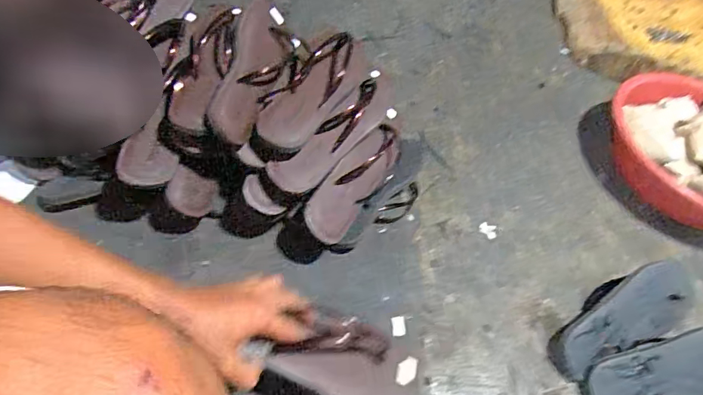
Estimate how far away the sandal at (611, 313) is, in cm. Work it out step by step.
Opposite edges: (547, 357), (691, 278)
True span ≈ 23.5 cm
Apparent span = √((691 − 547)² + (357 − 278)²) = 164 px
Focal length ≈ 460 px
Depth = focal length × true span / apparent span = 460 × 23.5 / 164 = 65.9 cm
